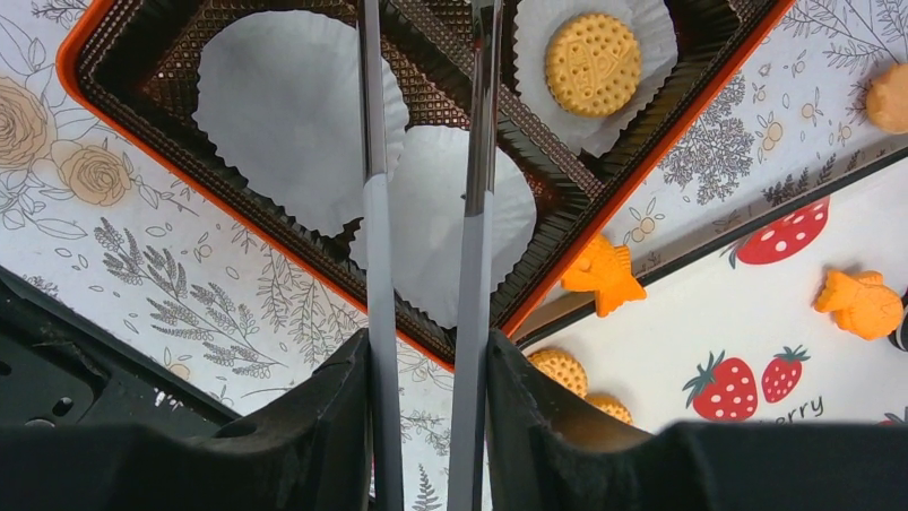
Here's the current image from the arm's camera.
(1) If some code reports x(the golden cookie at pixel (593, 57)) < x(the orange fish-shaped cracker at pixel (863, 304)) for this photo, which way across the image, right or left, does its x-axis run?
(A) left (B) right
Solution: (B) right
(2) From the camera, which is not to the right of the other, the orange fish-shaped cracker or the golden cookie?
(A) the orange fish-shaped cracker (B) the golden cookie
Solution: (B) the golden cookie
